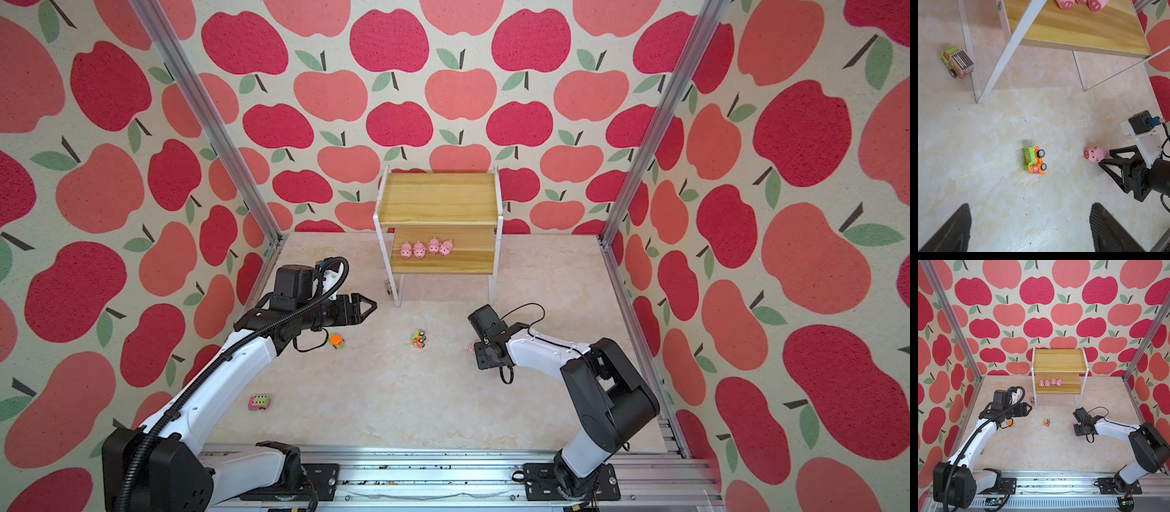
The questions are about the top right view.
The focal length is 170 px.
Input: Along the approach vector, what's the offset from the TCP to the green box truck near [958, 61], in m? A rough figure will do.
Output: 0.20m
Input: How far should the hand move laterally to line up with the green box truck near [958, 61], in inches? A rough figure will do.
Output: 4in to the left
